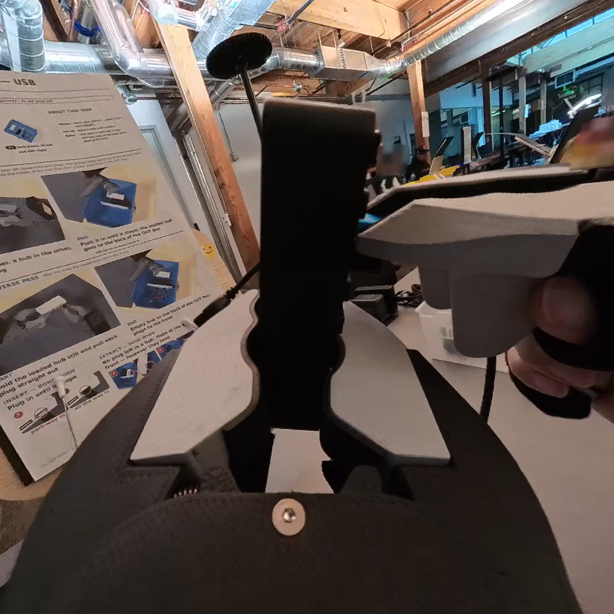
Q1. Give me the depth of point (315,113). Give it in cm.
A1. Measured from the camera, point (315,113) is 6.2 centimeters away.

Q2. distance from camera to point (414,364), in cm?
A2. Seen from the camera, point (414,364) lies at a depth of 8.8 centimeters.

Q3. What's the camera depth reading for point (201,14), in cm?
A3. In this image, the depth of point (201,14) is roughly 237.9 centimeters.

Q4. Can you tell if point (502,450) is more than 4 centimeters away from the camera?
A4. yes

